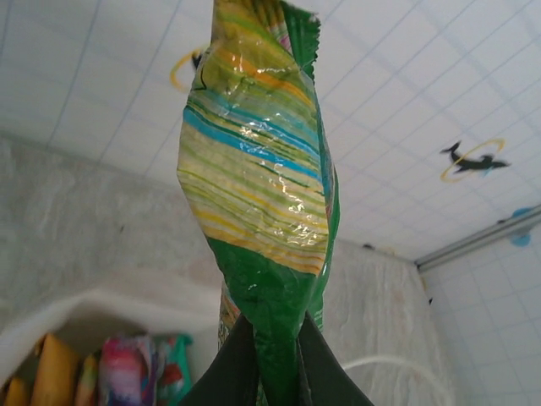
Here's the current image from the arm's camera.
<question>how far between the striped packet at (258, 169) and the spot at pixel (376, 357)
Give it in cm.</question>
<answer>73.4 centimetres</answer>
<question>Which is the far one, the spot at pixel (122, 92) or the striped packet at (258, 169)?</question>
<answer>The spot at pixel (122, 92)</answer>
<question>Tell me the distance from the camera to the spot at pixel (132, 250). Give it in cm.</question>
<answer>49.2 centimetres</answer>
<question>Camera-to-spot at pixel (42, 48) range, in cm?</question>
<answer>38.5 centimetres</answer>
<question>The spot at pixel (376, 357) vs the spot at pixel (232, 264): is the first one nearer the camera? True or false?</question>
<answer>False</answer>
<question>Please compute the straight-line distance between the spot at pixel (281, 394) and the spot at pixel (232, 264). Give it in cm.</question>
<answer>3.0 centimetres</answer>
